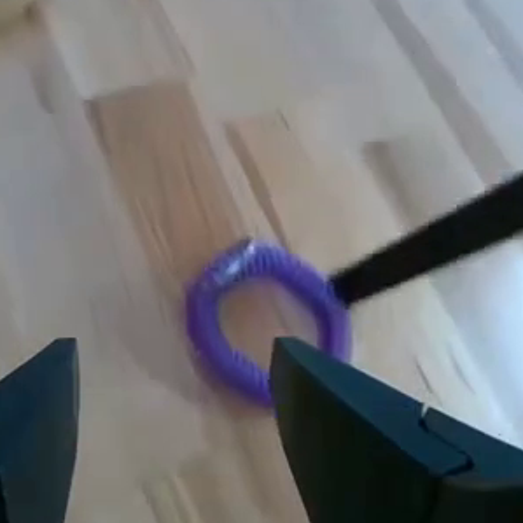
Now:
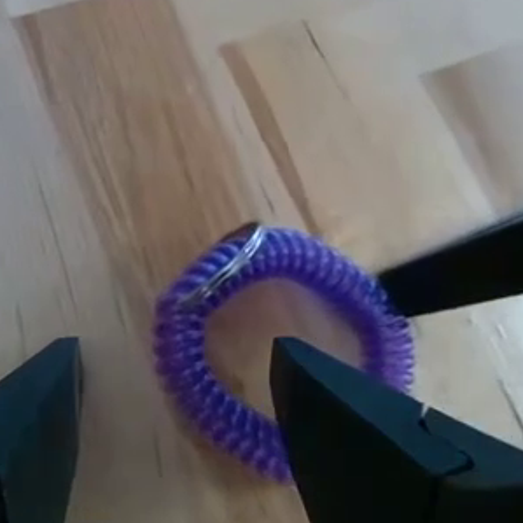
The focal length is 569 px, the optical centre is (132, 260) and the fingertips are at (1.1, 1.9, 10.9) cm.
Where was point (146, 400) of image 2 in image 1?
[176, 358]
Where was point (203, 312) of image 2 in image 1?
[216, 296]
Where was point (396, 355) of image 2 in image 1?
[342, 333]
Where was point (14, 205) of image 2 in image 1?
[87, 228]
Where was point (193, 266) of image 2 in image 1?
[209, 266]
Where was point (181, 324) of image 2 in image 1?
[202, 304]
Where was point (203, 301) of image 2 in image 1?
[216, 289]
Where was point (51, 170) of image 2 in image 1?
[109, 205]
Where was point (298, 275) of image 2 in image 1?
[277, 276]
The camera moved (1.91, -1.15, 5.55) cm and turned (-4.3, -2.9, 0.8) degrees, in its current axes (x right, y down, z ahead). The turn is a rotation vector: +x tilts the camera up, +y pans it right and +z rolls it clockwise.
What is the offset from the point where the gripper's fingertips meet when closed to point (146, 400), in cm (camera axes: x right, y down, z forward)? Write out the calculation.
In image 1: (176, 358)
Lens distortion: small
Without the rotation = (176, 358) rotated by (4.3, 2.9, -0.8) degrees = (206, 314)
Parallax in y = 314 - 400 = -86 px
Pixels from centre = 314 - 260 = 54 px
Depth = (focal length * move down - pixels from centre * move ahead) / parallax = (569 * (-1.15) - 54 * 5.55) / (-86) = (-654.35 - 299.7) / (-86) = -954.05 / (-86) = 11.1 cm
Right of the camera = (x - centre x) * depth / focal length = (146 - 132) * 11.1 / 569 = 0.3 cm
Down from the camera = (y - centre y) * depth / focal length = (400 - 260) * 11.1 / 569 = 2.7 cm
Offset = (right, down, depth) - fingertips = (0.3, 2.7, 11.1) - (1.1, 1.9, 10.9) = (-0.8, 0.8, 0.2) cm
Would closing now pinch that exact spot? yes
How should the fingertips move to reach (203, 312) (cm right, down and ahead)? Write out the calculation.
In image 1: (216, 296)
Lens distortion: small
Without the rotation = (216, 296) rotated by (4.3, 2.9, -0.8) degrees = (246, 252)
Parallax in y = 252 - 312 = -60 px
Pixels from centre = 252 - 260 = -8 px
Depth = (focal length * move down - pixels from centre * move ahead) / parallax = (569 * (-1.15) - (-8) * 5.55) / (-60) = (-654.35 - (-44.4)) / (-60) = -609.95 / (-60) = 10.2 cm
Right of the camera = (x - centre x) * depth / focal length = (203 - 132) * 10.2 / 569 = 1.3 cm
Down from the camera = (y - centre y) * depth / focal length = (312 - 260) * 10.2 / 569 = 0.9 cm
Offset = (right, down, depth) - fingertips = (1.3, 0.9, 10.2) - (1.1, 1.9, 10.9) = (0.2, -1.0, -0.7) cm
Would closing now pinch that exact spot? maybe
